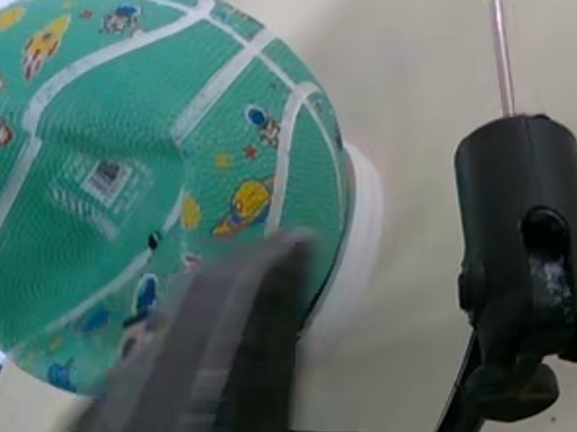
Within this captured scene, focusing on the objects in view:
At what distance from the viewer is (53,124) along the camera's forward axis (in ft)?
0.891

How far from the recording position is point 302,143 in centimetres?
26.6

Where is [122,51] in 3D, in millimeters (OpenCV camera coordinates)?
(-52, -53, 257)

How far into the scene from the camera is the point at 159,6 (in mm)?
277

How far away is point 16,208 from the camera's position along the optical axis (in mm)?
322

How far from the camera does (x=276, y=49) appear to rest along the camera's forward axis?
0.286m

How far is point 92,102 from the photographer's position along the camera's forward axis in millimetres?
260

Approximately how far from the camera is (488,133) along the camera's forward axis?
116 millimetres

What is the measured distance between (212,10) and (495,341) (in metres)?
0.209

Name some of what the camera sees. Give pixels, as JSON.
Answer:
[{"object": "needle", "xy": [499, 55]}]

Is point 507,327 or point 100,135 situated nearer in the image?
point 507,327

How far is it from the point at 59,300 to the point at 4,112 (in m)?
0.080

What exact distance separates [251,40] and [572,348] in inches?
8.04

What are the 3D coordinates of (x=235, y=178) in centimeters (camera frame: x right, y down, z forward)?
(-1.6, -1.2, 25.1)

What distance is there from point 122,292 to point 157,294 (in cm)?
2.1

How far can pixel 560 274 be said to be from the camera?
9.9cm

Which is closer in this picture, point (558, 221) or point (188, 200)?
point (558, 221)
